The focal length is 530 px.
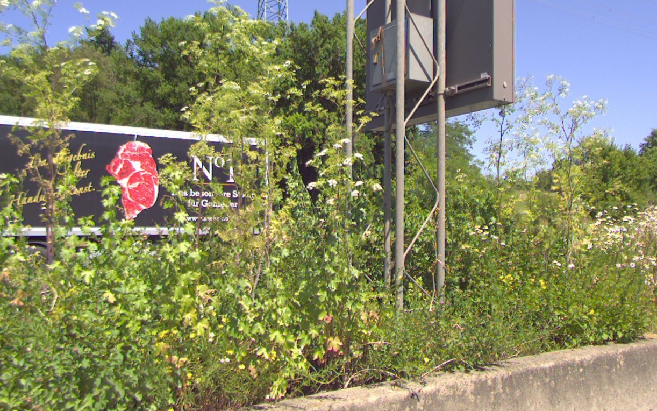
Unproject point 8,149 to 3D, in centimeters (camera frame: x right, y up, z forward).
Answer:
(-138, 23, 220)

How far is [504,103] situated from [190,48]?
1.91 m

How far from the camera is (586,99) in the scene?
392 centimetres

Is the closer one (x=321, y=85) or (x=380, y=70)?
(x=321, y=85)

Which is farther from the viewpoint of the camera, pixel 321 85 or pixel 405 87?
pixel 405 87

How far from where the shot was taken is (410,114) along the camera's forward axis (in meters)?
3.76

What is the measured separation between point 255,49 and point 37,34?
1055mm

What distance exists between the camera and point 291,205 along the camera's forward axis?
362 cm

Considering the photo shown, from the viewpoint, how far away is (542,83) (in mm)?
4032

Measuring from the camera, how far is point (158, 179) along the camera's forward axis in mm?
1831

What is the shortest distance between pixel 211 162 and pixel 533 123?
2443 mm

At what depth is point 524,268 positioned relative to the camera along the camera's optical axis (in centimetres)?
368

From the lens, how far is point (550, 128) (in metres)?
3.47

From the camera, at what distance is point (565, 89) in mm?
3960

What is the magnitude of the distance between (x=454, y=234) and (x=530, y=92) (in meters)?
1.15

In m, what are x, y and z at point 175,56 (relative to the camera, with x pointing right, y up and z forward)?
(-0.70, 0.65, 2.38)

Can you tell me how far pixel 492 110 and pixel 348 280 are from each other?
1.44 meters

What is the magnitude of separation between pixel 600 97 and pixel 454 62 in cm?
149

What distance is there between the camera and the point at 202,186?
2132 mm

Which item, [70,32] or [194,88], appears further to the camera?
[194,88]

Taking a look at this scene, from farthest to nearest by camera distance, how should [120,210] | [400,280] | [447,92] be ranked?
[400,280]
[447,92]
[120,210]

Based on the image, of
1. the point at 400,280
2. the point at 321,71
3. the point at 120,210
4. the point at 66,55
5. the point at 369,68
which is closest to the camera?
the point at 321,71

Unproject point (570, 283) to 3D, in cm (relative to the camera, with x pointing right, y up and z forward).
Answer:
(149, -46, 337)
